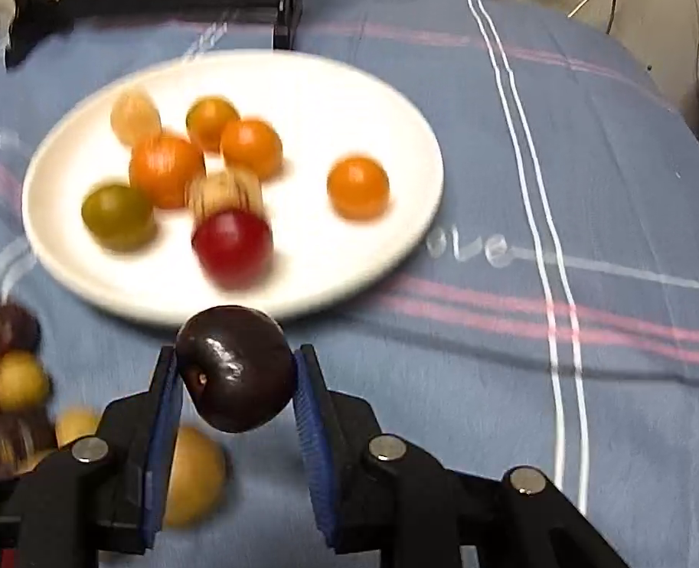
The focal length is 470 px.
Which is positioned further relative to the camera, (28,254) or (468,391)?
(28,254)

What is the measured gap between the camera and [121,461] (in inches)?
2.78

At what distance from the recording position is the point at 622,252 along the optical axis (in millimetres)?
260

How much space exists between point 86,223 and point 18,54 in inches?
15.70

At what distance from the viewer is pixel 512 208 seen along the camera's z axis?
0.281 meters

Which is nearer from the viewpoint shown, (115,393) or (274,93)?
(115,393)

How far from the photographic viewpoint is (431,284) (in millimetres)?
242

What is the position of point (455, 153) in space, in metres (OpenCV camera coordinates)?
(0.077, -0.088, 0.314)

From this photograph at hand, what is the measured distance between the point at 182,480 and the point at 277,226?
0.153 metres

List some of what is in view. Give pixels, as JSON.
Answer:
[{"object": "plate", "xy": [63, 247]}]

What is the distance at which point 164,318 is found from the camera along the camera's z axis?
0.600 feet

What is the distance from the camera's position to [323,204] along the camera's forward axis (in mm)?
273

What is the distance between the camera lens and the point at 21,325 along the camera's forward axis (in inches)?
7.43

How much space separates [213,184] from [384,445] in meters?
0.184

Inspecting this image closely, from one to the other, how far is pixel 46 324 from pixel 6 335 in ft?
0.086

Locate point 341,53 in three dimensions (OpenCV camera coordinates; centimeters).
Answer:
(0.1, -21.7, 41.1)

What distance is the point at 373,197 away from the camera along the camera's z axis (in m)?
0.248

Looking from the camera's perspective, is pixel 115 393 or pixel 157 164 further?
pixel 157 164
